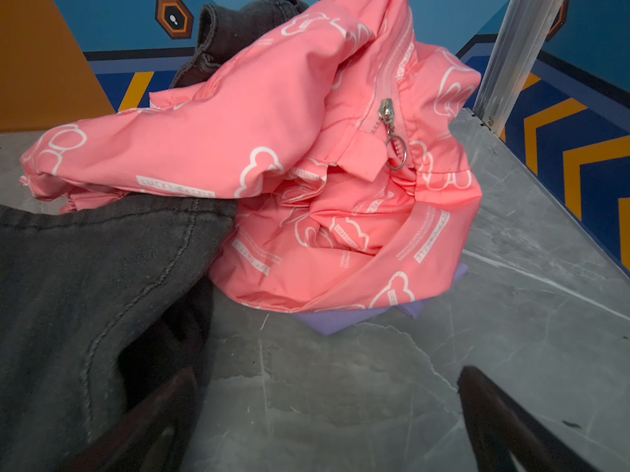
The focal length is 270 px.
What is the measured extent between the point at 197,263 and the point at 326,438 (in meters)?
0.114

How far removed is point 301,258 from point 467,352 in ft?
0.402

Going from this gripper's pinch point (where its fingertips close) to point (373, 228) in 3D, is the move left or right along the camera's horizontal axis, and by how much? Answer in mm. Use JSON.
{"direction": "right", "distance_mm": 36}

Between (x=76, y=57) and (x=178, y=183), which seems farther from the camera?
(x=76, y=57)

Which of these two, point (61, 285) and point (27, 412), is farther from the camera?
point (61, 285)

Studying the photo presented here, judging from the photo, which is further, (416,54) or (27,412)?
(416,54)

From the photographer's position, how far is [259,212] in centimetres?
20.6

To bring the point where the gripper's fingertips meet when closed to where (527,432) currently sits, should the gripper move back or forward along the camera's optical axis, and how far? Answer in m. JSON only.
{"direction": "back", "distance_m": 0.033}

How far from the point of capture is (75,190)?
0.572ft

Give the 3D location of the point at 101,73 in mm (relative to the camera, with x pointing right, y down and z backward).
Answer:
(-300, -215, -383)

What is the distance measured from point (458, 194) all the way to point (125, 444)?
212 mm

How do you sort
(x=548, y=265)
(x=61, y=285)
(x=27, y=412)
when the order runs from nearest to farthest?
(x=27, y=412) → (x=61, y=285) → (x=548, y=265)

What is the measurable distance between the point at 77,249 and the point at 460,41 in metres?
0.485

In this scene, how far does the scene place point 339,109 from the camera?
16.4 centimetres

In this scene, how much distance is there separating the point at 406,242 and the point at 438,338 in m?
0.076

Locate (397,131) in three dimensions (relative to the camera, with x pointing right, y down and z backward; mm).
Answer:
(54, -63, -167)

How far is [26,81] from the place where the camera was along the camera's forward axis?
38.8cm

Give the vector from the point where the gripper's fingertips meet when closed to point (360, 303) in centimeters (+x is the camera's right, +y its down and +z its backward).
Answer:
(2.2, -1.3, -5.3)

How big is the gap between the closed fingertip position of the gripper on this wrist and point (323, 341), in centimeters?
8.7

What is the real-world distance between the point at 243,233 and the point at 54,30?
0.399m

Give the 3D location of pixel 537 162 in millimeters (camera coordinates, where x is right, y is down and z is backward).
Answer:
(309, -95, -349)

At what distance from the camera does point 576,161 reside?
295mm

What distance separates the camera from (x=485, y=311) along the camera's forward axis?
7.33 inches

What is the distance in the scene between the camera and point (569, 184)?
1.001ft

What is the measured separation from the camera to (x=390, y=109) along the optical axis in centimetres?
16.2

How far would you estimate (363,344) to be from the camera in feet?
0.580

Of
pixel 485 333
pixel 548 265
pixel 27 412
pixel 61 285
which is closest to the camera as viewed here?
pixel 27 412
